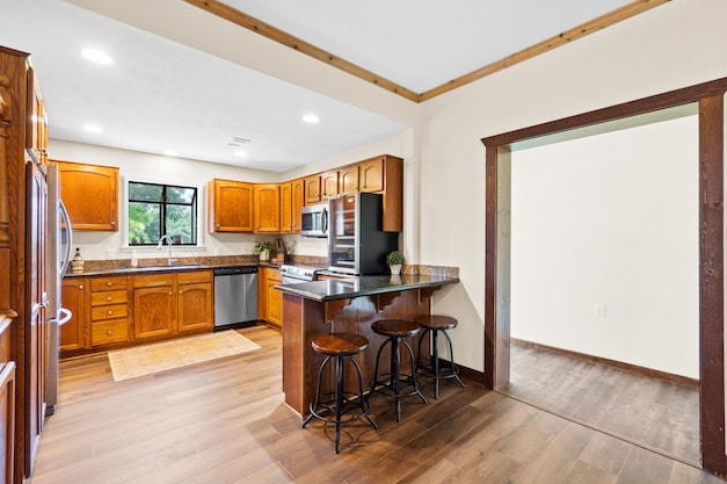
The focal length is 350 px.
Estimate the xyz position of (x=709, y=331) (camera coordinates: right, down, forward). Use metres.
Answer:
(2.00, 0.52, 2.03)

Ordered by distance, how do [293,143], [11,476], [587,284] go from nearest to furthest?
[11,476], [587,284], [293,143]

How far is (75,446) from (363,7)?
11.1ft

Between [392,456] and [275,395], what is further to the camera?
[275,395]

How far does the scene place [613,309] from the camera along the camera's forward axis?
3511 millimetres

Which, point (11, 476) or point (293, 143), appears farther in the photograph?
point (293, 143)

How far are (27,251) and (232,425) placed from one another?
1.61 meters

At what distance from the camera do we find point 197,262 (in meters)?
5.28

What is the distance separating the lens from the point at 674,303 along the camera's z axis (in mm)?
3159

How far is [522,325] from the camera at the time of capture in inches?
167

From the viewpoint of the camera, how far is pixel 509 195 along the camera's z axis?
10.6 ft

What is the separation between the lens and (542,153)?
4.09 m

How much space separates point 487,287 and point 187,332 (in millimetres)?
3850

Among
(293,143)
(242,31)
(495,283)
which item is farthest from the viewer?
(293,143)

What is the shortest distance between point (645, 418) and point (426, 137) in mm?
3011

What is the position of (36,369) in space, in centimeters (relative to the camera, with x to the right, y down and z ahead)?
(-197, 77, 207)

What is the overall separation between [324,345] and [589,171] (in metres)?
3.32

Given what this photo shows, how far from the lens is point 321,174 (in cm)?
472

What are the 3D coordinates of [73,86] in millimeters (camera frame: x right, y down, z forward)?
(-2346, -1256, 2786)

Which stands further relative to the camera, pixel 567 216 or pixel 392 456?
pixel 567 216

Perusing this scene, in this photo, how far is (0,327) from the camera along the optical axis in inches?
56.2

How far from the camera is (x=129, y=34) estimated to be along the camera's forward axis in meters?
2.12

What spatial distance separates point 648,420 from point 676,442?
0.86 feet
